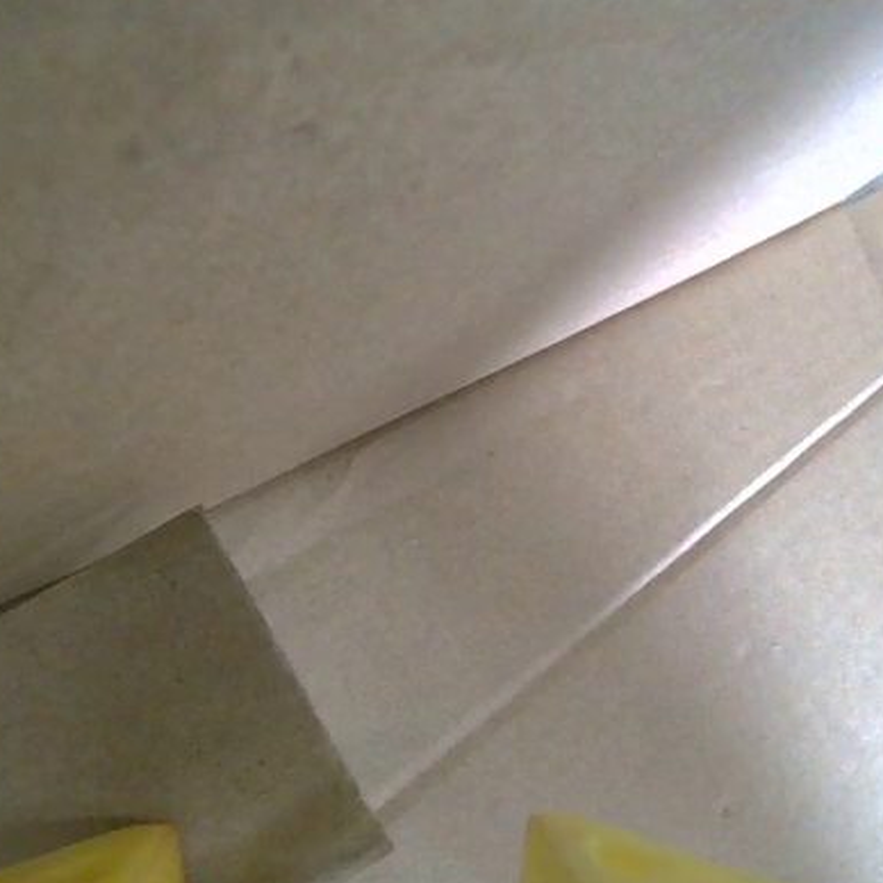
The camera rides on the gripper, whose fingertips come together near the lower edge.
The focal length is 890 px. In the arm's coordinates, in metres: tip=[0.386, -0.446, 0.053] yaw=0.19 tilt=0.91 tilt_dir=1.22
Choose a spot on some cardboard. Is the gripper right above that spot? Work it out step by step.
Cardboard: at (130, 697)
Spot straight below the gripper: (320, 862)
Error right in the image ≈ -0.017 m
Error up in the image ≈ 0.019 m
Image right, in the arm's axes = (cos(yaw), sin(yaw)) = (cos(0.19), sin(0.19)) = (0.982, 0.189)
Image up, in the arm's axes = (-sin(yaw), cos(yaw)) = (-0.189, 0.982)
Move = error right · image right + error up · image up = -0.017 · (0.982, 0.189) + 0.019 · (-0.189, 0.982) = (-0.020, 0.015) m
Goal = tip + move = (0.386, -0.446) + (-0.020, 0.015) = (0.366, -0.431) m
Length of the move = √((-0.020)² + 0.015²) = 0.025 m
Lined up (within 0.02 m)? 0.025 ≥ 0.02, so no
